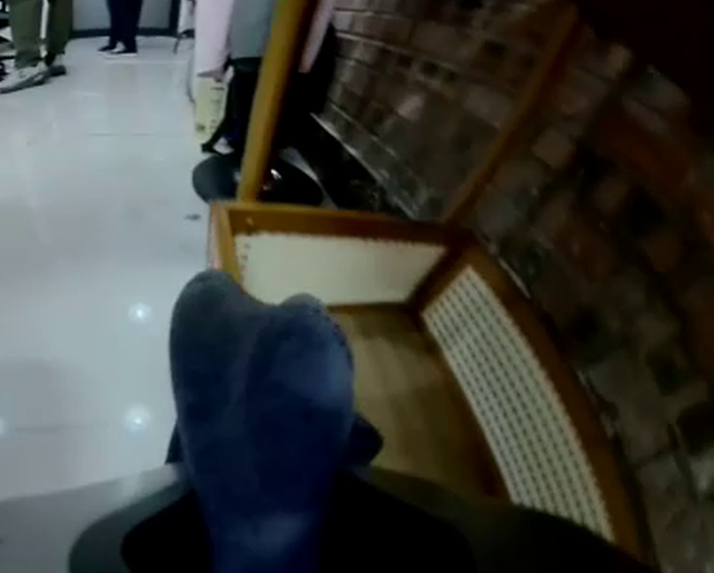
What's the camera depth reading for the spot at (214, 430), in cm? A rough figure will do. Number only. 7
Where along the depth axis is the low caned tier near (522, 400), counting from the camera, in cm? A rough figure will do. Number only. 29
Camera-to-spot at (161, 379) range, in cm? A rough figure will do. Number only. 25
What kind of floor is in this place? A shiny, pale tiled floor
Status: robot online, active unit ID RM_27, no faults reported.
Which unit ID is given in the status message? The active unit ID is RM_27.
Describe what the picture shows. A gripper with soft blue fingers reaches over a wooden-framed rack with pale woven sides, next to a brick wall, with people standing in the background.
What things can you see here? Blue gripper fingers, a wooden rack with woven panels, a brick wall, people's legs
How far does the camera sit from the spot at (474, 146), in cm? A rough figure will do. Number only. 40
